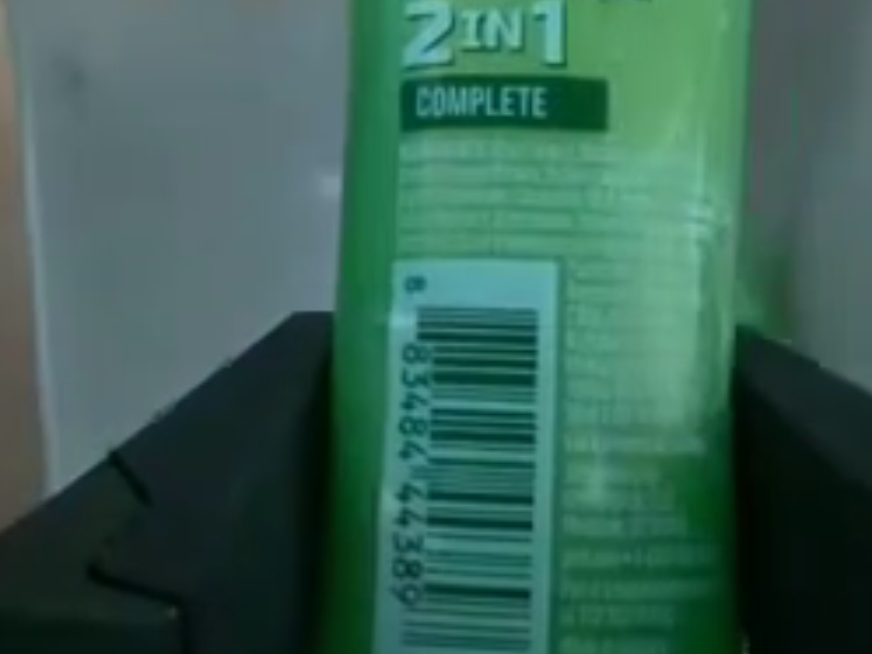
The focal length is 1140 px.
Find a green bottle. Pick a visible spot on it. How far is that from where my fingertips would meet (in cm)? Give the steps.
Where the fingertips would meet: pixel (514, 367), depth: about 11.0 cm
Green bottle: pixel (548, 159), depth: about 8.6 cm
Ahead = object depth - fingertip depth = 8.6 - 11.0 = -2.4 cm
Right of the fingertips: about 0.0 cm
Down from the fingertips: about -2.0 cm
Total distance = sqrt(ahead^2 + right^2 + down^2) = sqrt((-2.4)^2 + 0.0^2 + (-2.0)^2) = 3.1 cm
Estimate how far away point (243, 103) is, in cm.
21.1
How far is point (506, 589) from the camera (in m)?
0.080
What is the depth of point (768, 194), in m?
0.218
